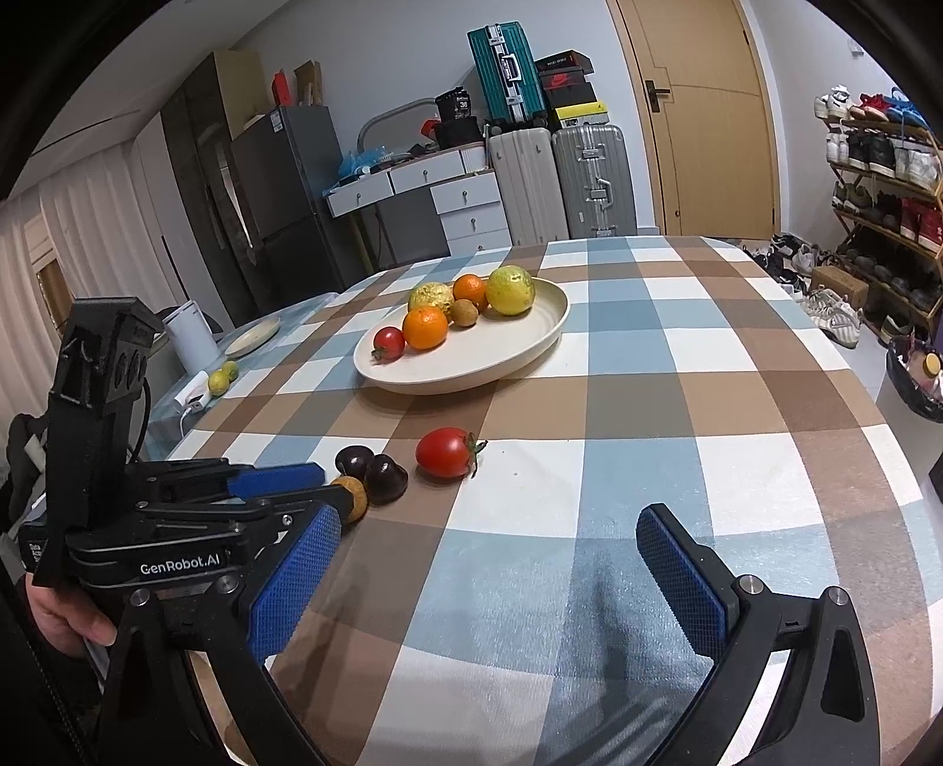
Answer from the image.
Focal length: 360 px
Input: If a photographer sorted just the white jug and the red tomato at pixel [444, 452] into near and far layers, would the white jug go in the foreground or the background?
Output: the background
Input: Looking from the bottom of the picture upward, is the white jug seen earlier than the red tomato at pixel [444, 452]?
Output: no
Input: Does the right side of the frame lie nearer to the white jug than the left side does?
Output: no
Input: Discarding the one that sits higher in the picture, which of the white jug or the red tomato at pixel [444, 452] is kept?
Output: the red tomato
Input: Would denying that the red tomato at pixel [444, 452] is to the right of the white jug be a mistake?
Output: yes
Input: Were both items moved onto the same ray from the camera without changing their distances, which would be the occluded one, the white jug or the red tomato at pixel [444, 452]?
Output: the white jug
